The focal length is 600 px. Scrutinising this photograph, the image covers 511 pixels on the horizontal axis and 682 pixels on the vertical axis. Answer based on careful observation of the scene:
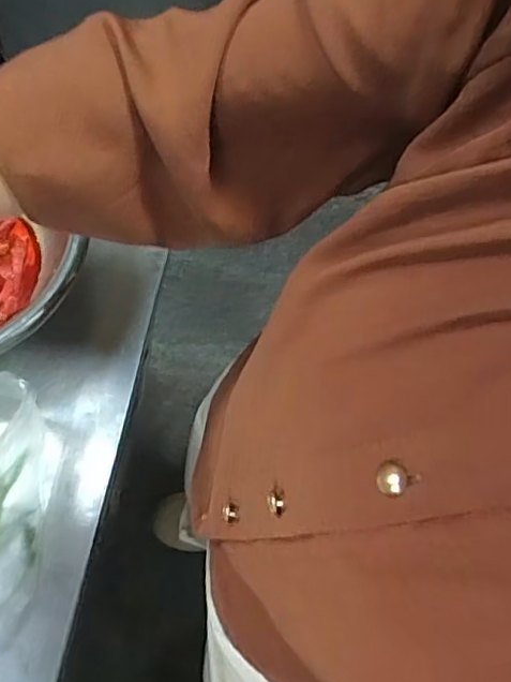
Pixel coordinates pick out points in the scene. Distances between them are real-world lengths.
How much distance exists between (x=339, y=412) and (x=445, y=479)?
48 mm

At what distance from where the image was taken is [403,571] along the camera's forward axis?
24.0 cm

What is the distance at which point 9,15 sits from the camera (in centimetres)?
128.1

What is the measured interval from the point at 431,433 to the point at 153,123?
189 millimetres

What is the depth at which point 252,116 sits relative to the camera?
29.3 cm

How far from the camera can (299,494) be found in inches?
11.51

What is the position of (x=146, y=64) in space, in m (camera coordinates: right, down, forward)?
(-0.056, -0.143, 0.289)

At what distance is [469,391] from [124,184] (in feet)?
0.66

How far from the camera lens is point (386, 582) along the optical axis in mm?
243

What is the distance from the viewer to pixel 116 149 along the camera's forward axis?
0.30 metres

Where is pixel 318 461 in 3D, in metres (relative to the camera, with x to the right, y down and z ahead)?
(0.024, 0.048, 0.278)

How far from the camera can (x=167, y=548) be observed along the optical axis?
1261mm

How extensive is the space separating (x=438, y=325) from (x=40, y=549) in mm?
438

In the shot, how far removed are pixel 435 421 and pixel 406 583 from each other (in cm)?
5.6

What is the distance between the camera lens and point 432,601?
9.11 inches

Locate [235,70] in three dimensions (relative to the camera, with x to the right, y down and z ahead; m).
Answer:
(-0.010, -0.132, 0.278)

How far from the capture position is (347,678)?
256 millimetres

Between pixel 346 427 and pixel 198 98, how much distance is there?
16.7cm
